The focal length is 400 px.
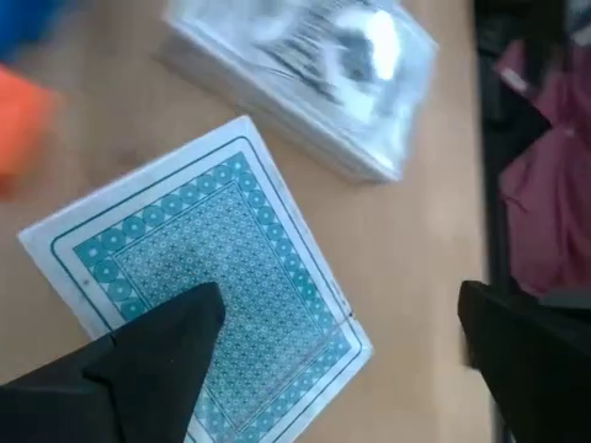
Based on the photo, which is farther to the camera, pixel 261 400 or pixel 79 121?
pixel 261 400

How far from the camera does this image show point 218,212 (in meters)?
0.10

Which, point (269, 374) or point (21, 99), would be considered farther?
point (269, 374)

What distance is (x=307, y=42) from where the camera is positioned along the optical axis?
11.2cm

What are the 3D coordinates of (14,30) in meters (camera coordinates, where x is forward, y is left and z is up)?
(0.081, 0.057, 0.039)

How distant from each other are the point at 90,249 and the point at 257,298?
44 mm

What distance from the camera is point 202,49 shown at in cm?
9.8

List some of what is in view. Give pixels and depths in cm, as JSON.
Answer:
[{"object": "flat card", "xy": [203, 277], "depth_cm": 10.2}]

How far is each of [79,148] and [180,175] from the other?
0.02 metres

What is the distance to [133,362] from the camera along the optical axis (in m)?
0.07

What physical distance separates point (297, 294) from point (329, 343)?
0.02m

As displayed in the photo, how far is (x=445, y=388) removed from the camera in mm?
152

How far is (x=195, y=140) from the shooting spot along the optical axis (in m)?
0.10

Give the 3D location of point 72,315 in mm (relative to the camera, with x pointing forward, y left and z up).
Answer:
(88, 50, -21)

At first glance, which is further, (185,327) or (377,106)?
(377,106)

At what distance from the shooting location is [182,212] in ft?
0.32

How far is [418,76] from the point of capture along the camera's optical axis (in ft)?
0.43

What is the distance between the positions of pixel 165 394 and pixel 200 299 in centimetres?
2.3
